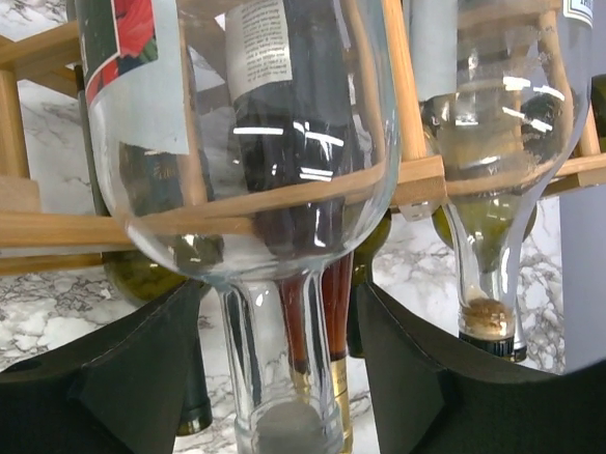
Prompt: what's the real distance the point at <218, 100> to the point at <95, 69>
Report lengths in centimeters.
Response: Approx. 3.4 cm.

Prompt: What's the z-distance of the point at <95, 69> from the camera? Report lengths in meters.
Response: Approx. 0.106 m.

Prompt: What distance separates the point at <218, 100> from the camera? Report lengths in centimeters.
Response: Approx. 10.4 cm.

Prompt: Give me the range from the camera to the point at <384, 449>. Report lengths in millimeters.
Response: Approx. 106 mm.

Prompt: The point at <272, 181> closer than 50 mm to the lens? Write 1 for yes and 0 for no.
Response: 0

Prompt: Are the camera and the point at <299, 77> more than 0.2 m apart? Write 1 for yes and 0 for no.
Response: 0

